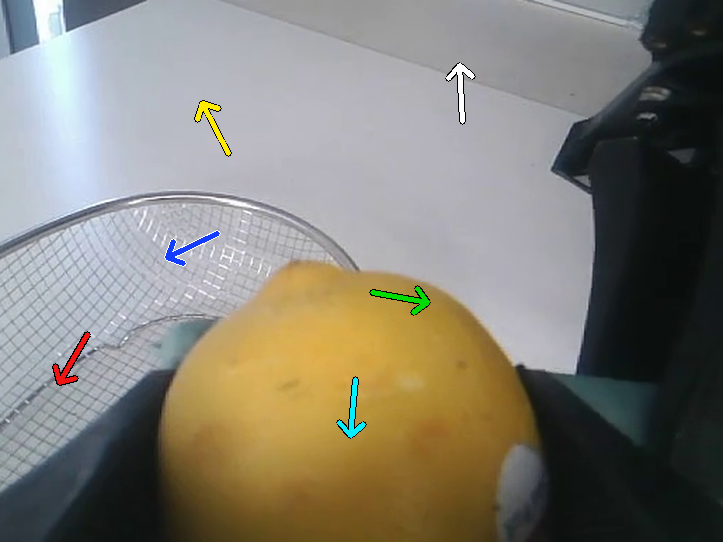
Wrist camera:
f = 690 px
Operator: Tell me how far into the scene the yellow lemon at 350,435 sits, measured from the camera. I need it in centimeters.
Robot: Roughly 8.3 centimetres.
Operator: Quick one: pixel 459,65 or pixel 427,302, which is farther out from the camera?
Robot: Pixel 459,65, by depth.
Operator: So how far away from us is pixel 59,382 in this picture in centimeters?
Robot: The camera is 35.0 centimetres from pixel 59,382.
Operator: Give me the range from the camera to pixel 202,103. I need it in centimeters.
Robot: 60.0 centimetres, roughly.
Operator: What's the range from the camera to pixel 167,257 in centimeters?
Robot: 38.4 centimetres from the camera.
